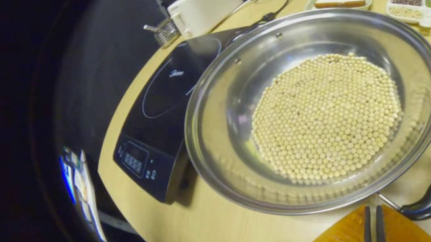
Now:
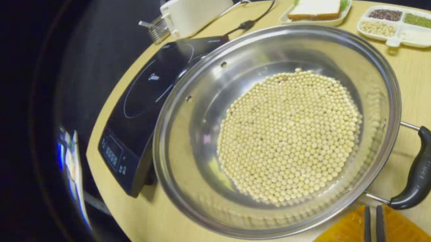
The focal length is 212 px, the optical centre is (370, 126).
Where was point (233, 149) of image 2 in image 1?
[296, 127]
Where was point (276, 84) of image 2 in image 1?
[326, 63]
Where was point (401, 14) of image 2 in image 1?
[421, 0]
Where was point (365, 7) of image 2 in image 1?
out of view
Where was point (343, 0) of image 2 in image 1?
out of view
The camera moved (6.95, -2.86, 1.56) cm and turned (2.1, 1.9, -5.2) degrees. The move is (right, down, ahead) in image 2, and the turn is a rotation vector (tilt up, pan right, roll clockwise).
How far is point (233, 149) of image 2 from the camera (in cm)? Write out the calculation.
Match in image 1: (296, 127)
Lens distortion: too large to triangulate
Depth ≈ 21.1 cm
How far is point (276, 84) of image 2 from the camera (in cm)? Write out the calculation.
Match in image 1: (326, 63)
Lens distortion: too large to triangulate
Depth ≈ 25.2 cm
